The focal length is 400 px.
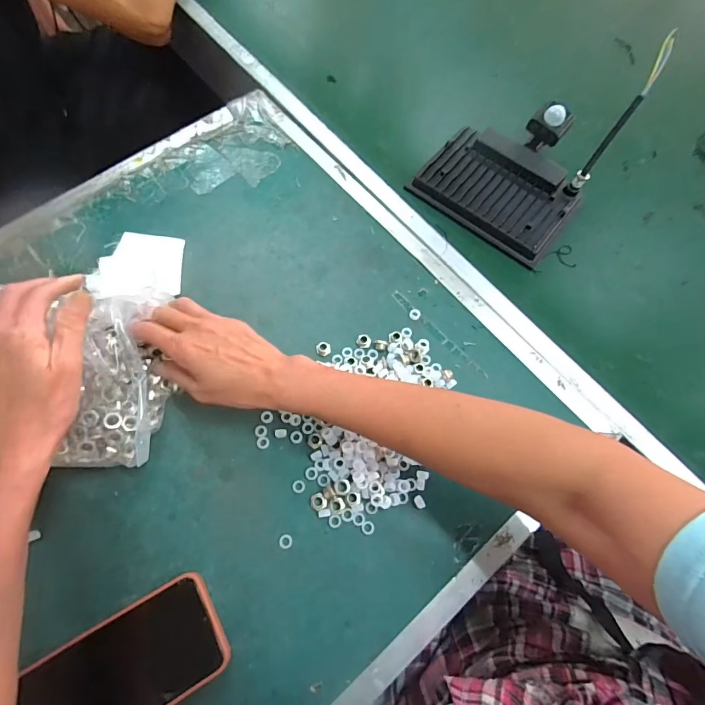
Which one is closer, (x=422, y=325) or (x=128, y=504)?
(x=128, y=504)

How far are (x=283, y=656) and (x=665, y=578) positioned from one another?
27.9cm

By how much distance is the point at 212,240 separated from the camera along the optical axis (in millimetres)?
470

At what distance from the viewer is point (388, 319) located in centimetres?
43.5

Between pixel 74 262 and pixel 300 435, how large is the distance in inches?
12.83

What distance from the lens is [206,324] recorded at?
1.131ft

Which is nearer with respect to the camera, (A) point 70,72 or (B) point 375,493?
(B) point 375,493

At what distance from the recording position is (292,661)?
0.32m

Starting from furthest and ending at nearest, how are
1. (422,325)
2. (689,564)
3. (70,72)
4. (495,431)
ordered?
(70,72)
(422,325)
(495,431)
(689,564)

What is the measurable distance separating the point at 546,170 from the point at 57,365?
0.55 metres

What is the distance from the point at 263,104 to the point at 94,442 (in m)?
0.46

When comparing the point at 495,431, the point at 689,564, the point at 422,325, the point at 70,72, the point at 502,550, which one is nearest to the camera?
the point at 689,564

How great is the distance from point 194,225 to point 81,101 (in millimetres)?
528

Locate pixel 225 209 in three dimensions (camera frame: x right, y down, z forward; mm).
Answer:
(-152, -171, 484)

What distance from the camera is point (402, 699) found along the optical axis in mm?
367

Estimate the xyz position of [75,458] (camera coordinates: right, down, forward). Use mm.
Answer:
(-234, 89, 342)

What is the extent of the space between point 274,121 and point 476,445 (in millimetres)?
485

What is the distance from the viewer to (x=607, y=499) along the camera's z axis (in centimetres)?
21.9

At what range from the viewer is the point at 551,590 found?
46.9cm

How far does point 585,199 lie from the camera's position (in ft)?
1.66

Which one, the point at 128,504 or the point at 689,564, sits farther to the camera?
the point at 128,504

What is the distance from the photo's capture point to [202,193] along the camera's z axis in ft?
1.61

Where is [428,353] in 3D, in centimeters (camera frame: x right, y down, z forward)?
(7.8, 0.1, 41.8)
